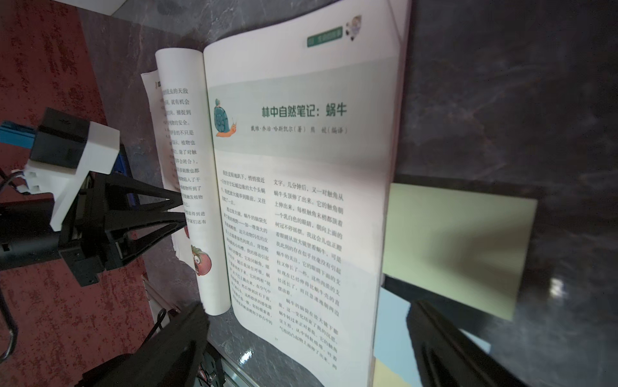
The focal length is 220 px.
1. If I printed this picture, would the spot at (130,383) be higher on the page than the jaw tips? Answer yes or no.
No.
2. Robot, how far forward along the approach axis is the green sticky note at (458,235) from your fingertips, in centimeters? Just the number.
2.6
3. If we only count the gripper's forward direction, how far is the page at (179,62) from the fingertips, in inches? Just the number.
6.0
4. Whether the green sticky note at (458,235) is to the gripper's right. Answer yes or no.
Yes.
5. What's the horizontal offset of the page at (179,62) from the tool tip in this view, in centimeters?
11.2 left
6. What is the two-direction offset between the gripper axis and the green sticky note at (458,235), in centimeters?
7.6 right / 2.0 up
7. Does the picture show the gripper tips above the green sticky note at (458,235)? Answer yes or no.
No.
